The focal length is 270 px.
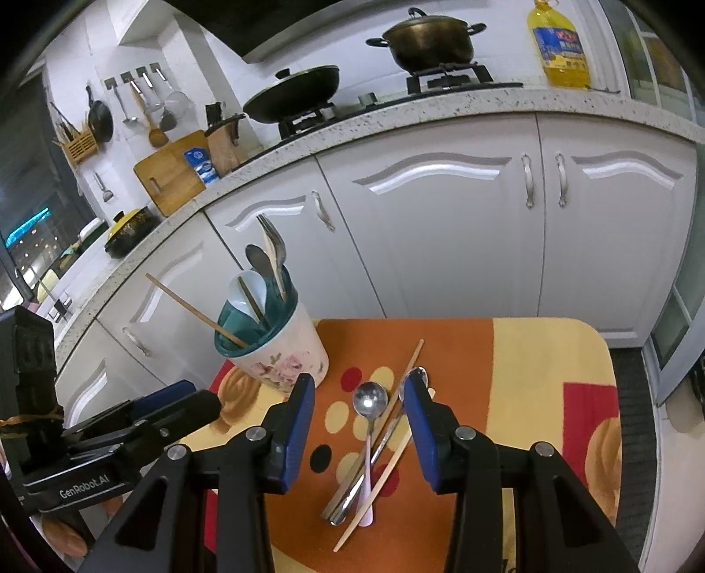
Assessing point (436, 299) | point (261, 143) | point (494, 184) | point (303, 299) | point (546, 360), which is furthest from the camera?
point (261, 143)

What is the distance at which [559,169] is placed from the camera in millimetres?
334

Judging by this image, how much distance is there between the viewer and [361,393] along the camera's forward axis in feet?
0.947

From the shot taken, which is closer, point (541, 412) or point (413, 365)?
point (541, 412)

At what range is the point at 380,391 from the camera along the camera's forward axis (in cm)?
28.6

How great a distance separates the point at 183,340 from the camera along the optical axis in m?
0.686

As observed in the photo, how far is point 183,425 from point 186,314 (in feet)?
2.334

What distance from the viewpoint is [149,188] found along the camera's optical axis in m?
0.742

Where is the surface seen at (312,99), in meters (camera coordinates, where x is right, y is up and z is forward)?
(-0.123, 0.618, 0.602)

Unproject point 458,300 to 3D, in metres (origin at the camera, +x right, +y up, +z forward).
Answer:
(0.270, 0.032, 0.670)

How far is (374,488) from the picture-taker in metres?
0.223

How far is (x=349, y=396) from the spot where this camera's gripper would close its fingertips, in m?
0.201

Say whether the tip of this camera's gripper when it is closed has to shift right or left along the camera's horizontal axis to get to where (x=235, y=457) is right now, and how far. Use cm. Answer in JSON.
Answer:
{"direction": "left", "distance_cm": 3.7}

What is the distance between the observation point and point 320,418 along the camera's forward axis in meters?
0.311

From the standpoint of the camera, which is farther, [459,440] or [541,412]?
[541,412]

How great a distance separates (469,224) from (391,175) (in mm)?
188

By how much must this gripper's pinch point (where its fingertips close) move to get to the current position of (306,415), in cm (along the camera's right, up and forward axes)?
(-2.0, -0.4, -2.7)

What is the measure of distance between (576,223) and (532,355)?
36.3 centimetres

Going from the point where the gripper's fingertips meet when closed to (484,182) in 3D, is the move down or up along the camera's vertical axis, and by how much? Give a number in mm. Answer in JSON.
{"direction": "up", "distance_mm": 282}

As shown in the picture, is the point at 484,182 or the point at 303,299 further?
the point at 303,299

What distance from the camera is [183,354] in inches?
26.73

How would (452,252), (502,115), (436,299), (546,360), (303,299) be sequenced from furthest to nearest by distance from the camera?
(303,299)
(436,299)
(452,252)
(502,115)
(546,360)

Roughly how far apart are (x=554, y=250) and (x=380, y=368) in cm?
46.7

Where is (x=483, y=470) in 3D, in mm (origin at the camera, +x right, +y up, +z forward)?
(36, -44, 61)

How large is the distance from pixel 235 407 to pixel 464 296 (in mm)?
572

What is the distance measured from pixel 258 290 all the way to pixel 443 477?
0.324 meters

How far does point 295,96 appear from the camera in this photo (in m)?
0.565
